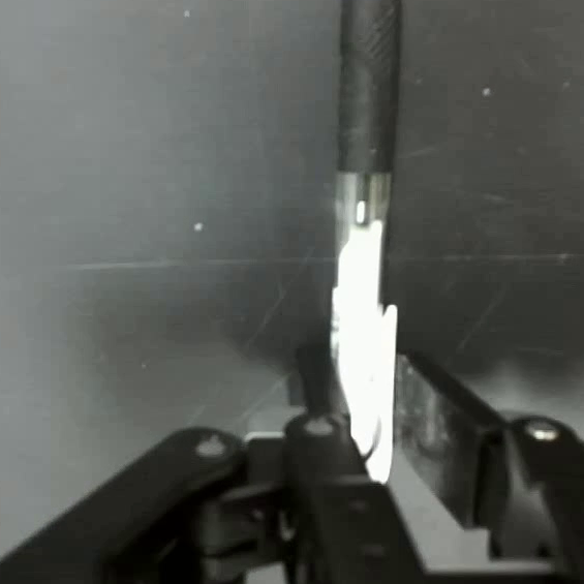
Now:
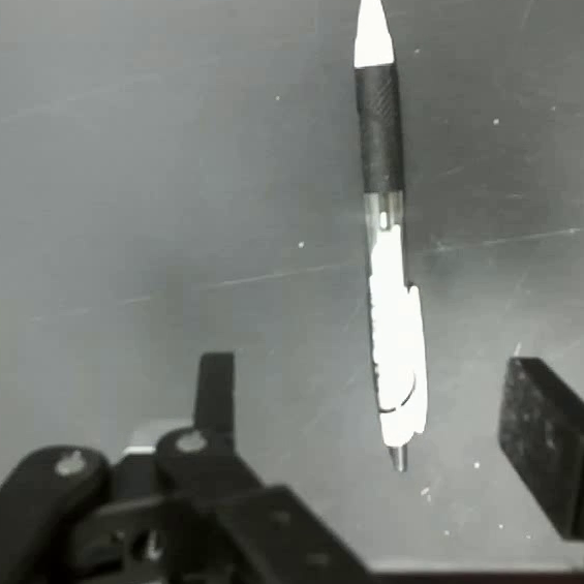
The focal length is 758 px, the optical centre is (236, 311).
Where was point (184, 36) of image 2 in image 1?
out of view
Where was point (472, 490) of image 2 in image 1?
hidden
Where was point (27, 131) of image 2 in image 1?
out of view
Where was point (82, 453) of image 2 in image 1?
on the gripper
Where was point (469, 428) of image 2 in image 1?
hidden
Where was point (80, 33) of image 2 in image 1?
out of view
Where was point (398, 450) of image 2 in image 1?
hidden
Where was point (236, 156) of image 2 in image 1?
[121, 90]
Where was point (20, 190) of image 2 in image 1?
out of view
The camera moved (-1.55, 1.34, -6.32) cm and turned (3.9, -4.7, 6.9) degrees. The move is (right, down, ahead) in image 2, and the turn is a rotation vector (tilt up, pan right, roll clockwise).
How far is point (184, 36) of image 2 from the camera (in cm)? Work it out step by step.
Match in image 1: out of view, so can't triangulate
Depth by eye ≈ 22.2 cm
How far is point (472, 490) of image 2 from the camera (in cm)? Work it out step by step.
Match in image 1: hidden, so can't triangulate
Depth by eye ≈ 24.1 cm
